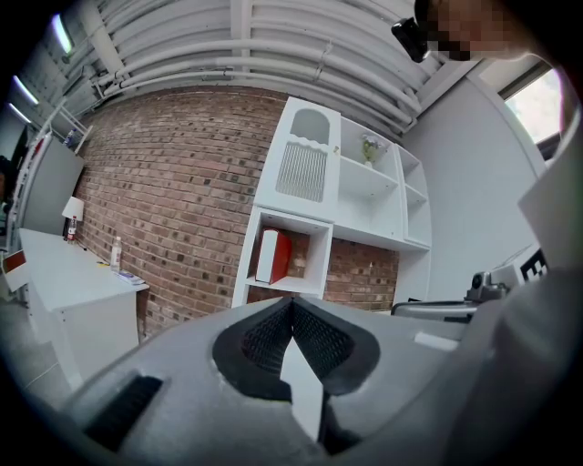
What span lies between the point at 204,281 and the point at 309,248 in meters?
0.602

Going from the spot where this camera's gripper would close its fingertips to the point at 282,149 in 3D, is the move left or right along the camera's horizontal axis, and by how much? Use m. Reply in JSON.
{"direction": "left", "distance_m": 0.043}

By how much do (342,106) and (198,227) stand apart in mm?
1697

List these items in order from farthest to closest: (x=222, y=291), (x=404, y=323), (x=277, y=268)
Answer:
(x=222, y=291) → (x=277, y=268) → (x=404, y=323)

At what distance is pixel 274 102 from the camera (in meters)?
0.949

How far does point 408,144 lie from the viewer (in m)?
1.110

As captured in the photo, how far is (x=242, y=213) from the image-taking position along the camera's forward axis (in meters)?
0.756

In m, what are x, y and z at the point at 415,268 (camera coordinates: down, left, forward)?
(0.241, -0.787, 0.681)

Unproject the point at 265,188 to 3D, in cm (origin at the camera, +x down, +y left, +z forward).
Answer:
(-14.4, 9.1, 46.4)

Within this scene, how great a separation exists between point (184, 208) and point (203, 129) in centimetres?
63.3

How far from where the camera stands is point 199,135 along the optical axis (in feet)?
2.544

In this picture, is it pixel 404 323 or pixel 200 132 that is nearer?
pixel 404 323

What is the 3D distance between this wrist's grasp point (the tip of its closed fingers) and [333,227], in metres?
0.492

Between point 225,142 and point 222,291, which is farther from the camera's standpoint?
point 225,142

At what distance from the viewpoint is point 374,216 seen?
79.0cm

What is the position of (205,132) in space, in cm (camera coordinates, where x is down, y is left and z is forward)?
(-72.1, 63.4, 78.8)

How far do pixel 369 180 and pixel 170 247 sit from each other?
1197mm

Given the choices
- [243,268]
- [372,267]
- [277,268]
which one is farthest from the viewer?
[372,267]

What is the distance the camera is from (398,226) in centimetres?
60.1

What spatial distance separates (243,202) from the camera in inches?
30.17

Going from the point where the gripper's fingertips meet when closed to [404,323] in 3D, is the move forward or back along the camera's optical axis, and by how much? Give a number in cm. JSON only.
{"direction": "back", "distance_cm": 5.8}

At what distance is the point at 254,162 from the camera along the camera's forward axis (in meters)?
0.818

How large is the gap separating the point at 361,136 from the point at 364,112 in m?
0.843

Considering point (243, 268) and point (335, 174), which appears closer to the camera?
point (243, 268)

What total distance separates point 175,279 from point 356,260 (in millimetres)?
1114

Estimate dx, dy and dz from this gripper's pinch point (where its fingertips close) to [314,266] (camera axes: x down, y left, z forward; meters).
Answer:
(0.099, -0.089, 0.452)

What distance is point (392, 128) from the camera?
1.175 m
